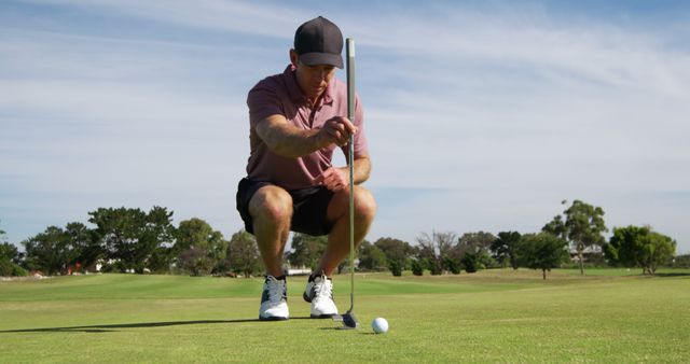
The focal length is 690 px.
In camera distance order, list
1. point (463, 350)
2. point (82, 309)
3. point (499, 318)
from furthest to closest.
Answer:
point (82, 309) > point (499, 318) > point (463, 350)

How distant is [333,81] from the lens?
6109 mm

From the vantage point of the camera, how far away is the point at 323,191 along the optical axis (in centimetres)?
594

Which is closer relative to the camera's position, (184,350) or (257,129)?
(184,350)

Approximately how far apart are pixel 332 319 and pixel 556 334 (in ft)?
6.61

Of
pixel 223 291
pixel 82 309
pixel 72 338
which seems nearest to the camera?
pixel 72 338

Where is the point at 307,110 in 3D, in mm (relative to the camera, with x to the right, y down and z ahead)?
(-320, -616, 5895)

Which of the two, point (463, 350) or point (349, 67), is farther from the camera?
point (349, 67)

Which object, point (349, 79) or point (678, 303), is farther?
point (678, 303)

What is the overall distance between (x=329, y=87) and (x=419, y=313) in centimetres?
215

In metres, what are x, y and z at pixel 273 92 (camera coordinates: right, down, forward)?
(-0.59, -0.74, 5.62)

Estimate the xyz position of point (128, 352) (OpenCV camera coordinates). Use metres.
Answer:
(-1.06, 0.84, 3.37)

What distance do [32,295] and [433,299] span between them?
812 inches

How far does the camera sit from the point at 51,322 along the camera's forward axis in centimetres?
701

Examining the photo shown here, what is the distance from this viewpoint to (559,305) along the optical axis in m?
7.22

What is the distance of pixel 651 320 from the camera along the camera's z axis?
15.3ft

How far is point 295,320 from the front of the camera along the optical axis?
548cm

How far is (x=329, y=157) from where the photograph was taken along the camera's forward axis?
6.18 m

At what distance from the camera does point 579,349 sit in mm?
3215

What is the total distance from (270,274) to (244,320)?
17.3 inches

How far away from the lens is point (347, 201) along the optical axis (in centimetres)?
585

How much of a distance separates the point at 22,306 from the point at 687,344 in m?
11.7

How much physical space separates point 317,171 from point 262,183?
533mm
